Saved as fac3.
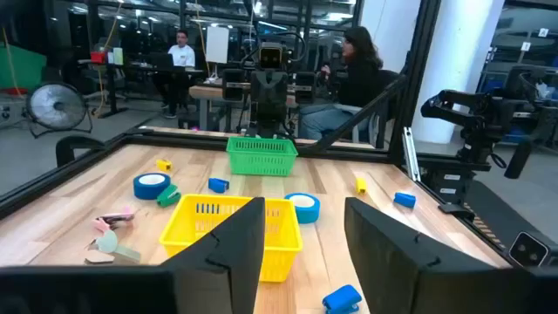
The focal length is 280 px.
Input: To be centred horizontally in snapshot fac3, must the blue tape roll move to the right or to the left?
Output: Right
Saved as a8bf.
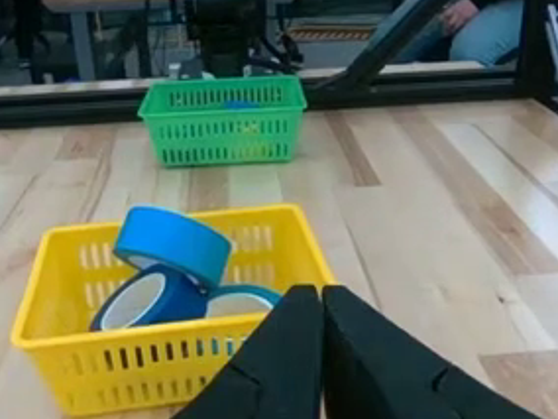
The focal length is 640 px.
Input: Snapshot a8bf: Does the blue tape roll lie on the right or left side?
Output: Left
